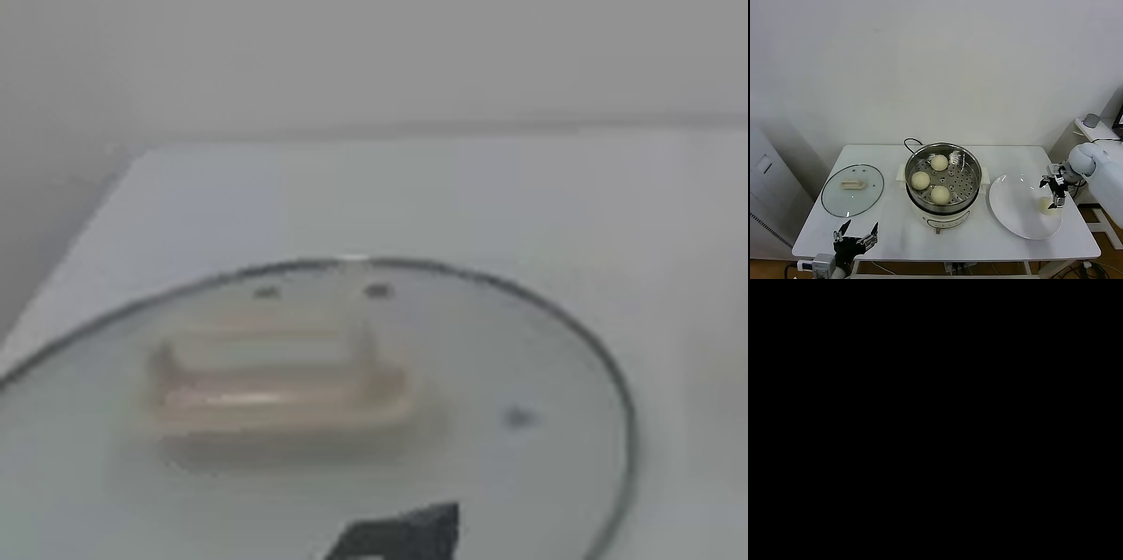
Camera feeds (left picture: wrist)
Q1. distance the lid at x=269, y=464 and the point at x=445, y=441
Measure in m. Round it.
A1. 0.07 m

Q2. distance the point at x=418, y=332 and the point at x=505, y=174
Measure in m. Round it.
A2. 0.16 m

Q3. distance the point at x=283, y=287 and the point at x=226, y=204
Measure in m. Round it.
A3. 0.11 m

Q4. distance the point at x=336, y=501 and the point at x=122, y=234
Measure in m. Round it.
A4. 0.26 m

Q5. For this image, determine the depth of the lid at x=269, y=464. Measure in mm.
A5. 515 mm

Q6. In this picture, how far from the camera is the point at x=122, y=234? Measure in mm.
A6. 700 mm

